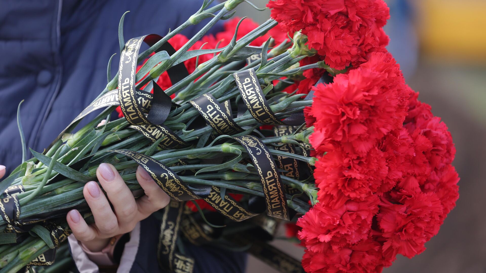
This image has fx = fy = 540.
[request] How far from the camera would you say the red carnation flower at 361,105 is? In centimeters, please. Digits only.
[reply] 37.6
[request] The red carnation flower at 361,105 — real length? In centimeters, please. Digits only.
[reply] 8.0
